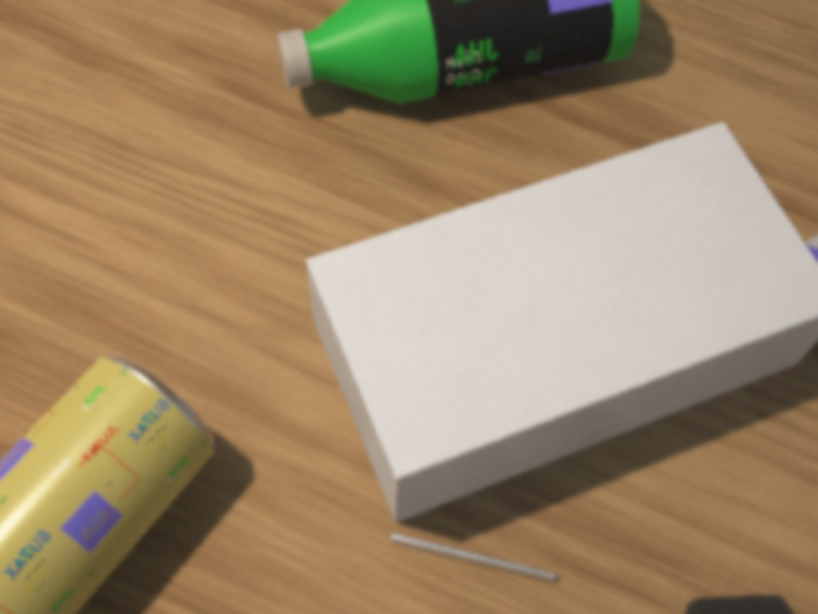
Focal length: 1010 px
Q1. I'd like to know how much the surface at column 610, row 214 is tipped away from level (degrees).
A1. 0 deg

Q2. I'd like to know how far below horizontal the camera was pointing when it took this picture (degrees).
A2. 62 deg

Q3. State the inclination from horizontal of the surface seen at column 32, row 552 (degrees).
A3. 28 deg

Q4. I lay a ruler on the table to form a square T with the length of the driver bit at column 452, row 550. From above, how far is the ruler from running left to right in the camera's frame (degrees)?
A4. 78 deg

